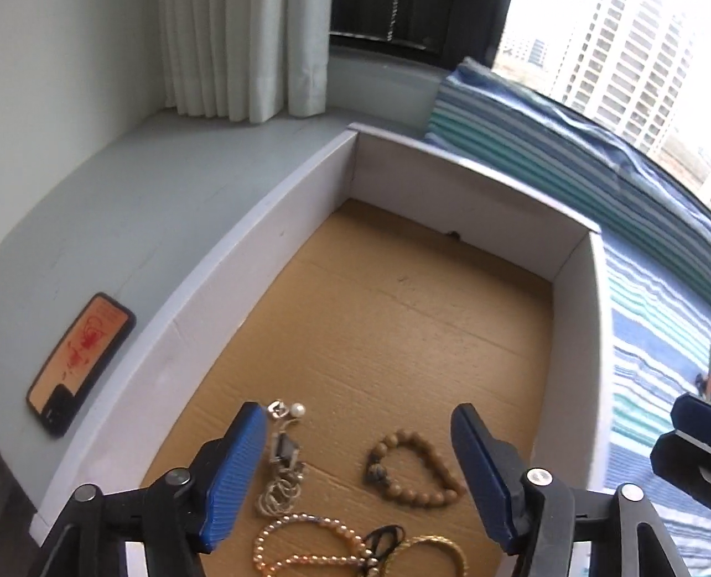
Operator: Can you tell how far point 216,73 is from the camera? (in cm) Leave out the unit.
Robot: 49.6
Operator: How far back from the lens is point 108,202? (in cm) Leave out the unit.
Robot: 41.0
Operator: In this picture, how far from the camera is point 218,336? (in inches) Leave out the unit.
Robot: 10.5
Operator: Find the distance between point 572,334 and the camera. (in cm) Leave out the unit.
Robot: 28.0
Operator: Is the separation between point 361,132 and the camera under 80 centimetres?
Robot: yes
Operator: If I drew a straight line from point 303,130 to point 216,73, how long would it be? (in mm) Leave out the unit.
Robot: 207
